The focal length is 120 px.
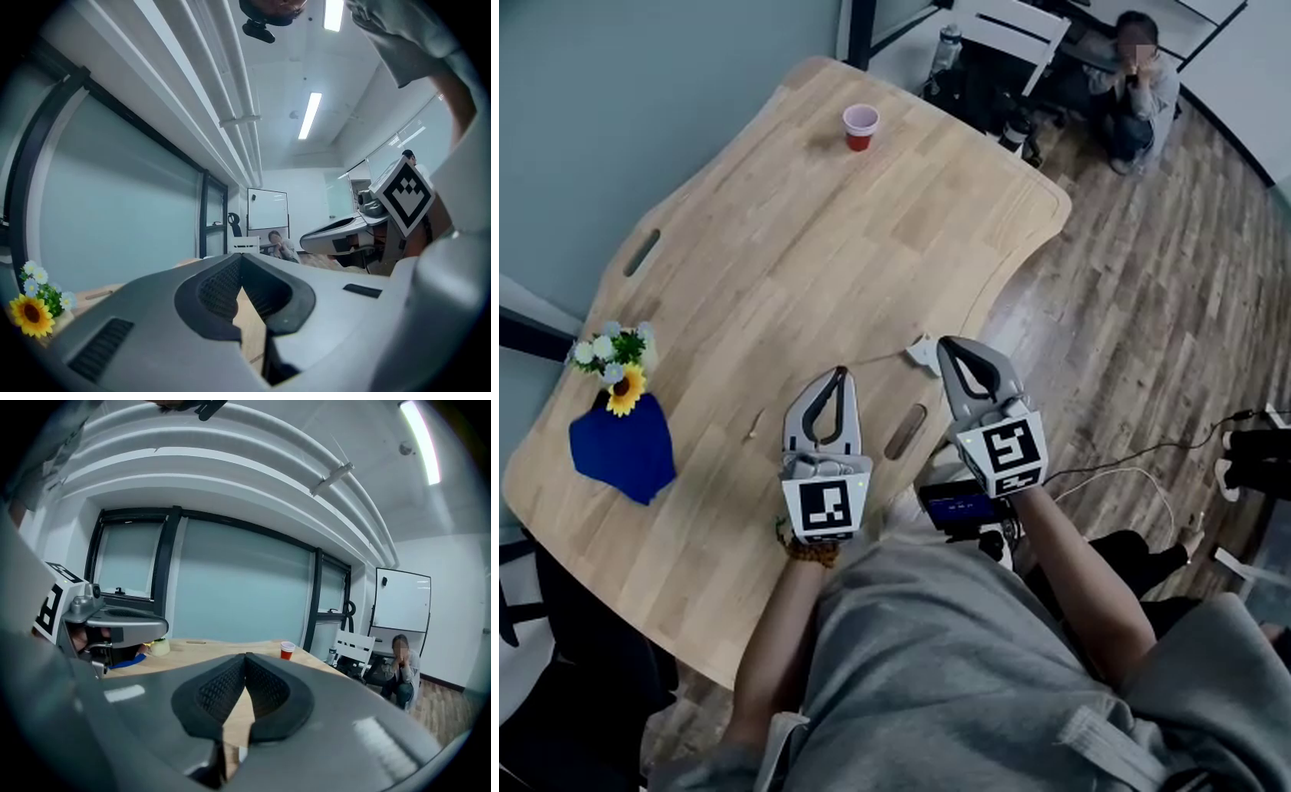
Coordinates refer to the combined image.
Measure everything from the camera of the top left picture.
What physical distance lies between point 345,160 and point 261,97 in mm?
3125

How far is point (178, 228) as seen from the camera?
116.7 cm

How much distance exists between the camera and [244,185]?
9.430ft

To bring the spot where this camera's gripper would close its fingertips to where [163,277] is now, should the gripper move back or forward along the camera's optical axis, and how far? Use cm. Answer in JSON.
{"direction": "back", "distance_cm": 5.4}

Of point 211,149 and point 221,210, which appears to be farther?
point 221,210

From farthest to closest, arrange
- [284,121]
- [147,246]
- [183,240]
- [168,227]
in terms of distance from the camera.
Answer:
[284,121] → [183,240] → [168,227] → [147,246]

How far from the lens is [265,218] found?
253.6cm

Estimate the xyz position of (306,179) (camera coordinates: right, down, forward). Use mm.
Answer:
(1863, -522, 3173)

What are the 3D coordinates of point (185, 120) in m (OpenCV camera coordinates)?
(-0.478, -0.635, 0.795)

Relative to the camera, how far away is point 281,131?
104.42 inches

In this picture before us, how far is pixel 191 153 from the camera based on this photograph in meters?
1.21

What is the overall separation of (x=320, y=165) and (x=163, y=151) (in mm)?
3916

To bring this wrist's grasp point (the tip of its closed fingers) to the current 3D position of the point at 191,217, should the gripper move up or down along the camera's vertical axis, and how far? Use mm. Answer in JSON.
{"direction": "down", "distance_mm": 205}

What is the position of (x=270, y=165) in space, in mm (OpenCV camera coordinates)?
(820, -969, 3447)

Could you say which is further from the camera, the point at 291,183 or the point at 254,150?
the point at 291,183

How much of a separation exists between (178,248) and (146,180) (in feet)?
2.59

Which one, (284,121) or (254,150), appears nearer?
(254,150)

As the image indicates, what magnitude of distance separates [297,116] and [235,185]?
1.97 metres

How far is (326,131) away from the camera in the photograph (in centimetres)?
247.7

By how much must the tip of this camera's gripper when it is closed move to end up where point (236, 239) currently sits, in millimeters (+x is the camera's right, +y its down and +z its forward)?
(-103, 466, 1226)

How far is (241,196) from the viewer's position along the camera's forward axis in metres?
2.61

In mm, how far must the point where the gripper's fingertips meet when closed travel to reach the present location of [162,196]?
1157

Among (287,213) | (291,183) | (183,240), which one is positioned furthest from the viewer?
(291,183)

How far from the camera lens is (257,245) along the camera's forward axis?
1336 mm

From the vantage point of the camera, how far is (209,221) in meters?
1.87

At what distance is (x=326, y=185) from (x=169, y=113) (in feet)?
12.74

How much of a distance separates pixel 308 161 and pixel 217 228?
324.2cm
